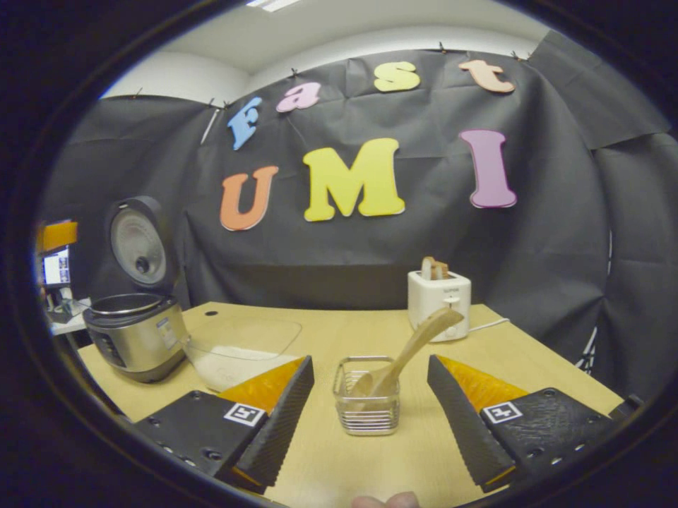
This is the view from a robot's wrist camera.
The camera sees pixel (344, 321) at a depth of 69 cm.
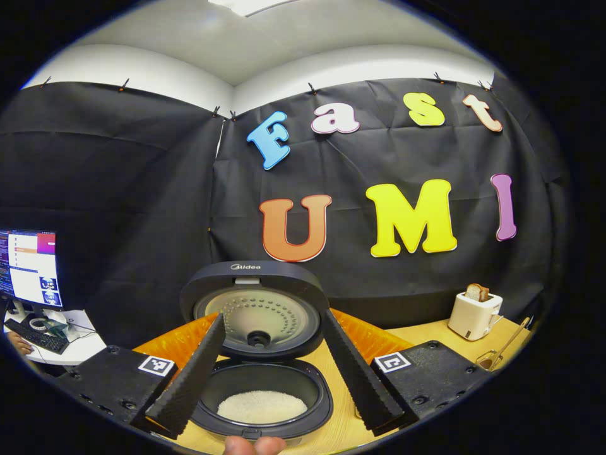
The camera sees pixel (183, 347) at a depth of 8 cm.
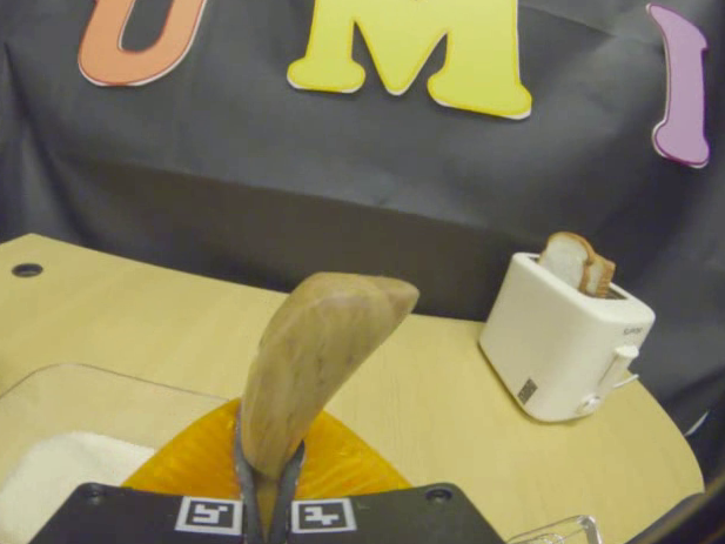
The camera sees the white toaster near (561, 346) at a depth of 37 cm.
